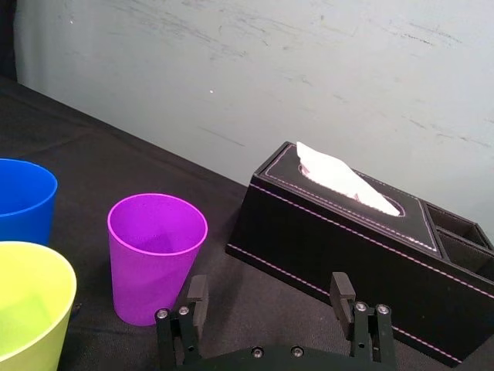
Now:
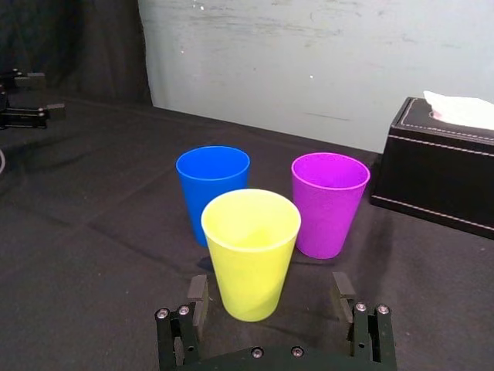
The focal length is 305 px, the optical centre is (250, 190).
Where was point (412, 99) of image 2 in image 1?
[289, 145]
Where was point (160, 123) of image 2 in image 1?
[2, 101]
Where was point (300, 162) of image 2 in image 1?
[129, 203]
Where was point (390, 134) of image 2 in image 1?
[251, 183]
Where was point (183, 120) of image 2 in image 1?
[39, 104]
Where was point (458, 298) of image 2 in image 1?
out of view
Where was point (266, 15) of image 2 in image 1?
[174, 13]
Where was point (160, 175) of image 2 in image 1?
out of view
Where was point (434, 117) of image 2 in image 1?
[302, 171]
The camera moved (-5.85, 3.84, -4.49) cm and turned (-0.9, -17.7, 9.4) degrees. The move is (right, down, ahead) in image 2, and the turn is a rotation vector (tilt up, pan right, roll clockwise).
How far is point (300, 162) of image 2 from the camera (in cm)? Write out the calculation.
Match in image 1: (129, 203)
Lens distortion: small
Without the rotation = (129, 203) rotated by (0.9, 17.7, -9.4) degrees = (232, 208)
Shift in x = 232 - 300 = -68 px
Pixels from centre = 232 - 250 = -18 px
Depth = (focal length * move right - pixels from centre * move ahead) / shift = (305 * (-5.85) - (-18) * (-4.49)) / (-68) = (-1784.25 - 80.82) / (-68) = -1865.07 / (-68) = 27.4 cm
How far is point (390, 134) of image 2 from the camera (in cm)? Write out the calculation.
Match in image 1: (251, 183)
Lens distortion: small
Without the rotation = (251, 183) rotated by (0.9, 17.7, -9.4) degrees = (346, 170)
Shift in x = 346 - 390 = -44 px
Pixels from centre = 346 - 250 = 96 px
Depth = (focal length * move right - pixels from centre * move ahead) / shift = (305 * (-5.85) - 96 * (-4.49)) / (-44) = (-1784.25 - (-431.04)) / (-44) = -1353.21 / (-44) = 30.8 cm
